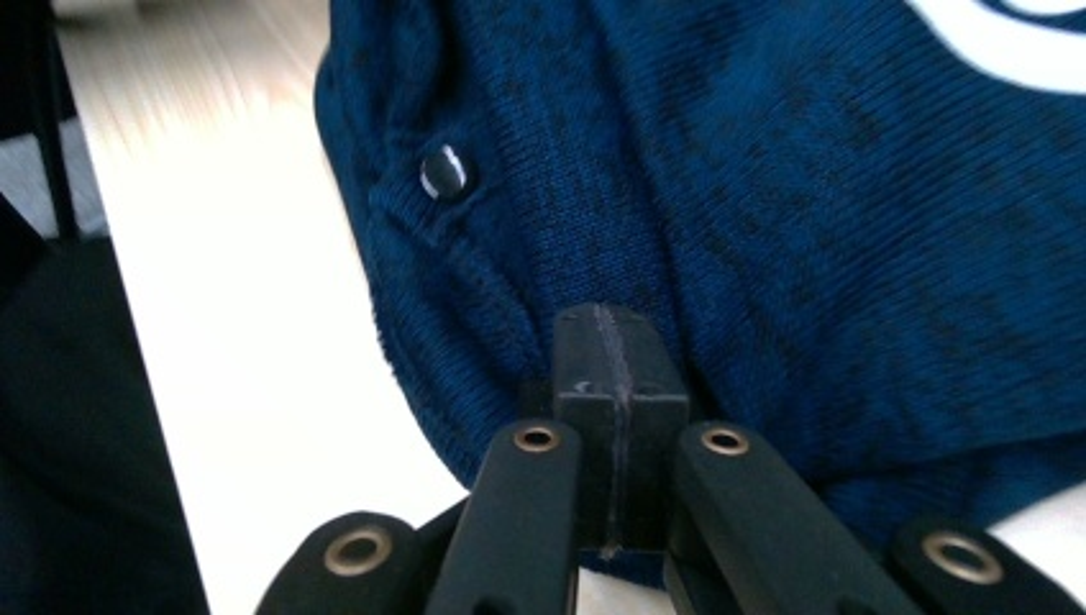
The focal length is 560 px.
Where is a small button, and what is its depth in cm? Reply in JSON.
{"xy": [444, 170], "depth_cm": 14.9}
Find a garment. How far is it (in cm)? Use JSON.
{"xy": [792, 193], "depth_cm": 12.0}
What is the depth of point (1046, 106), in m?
0.12
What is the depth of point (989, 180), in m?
0.10
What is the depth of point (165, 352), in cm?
16.0
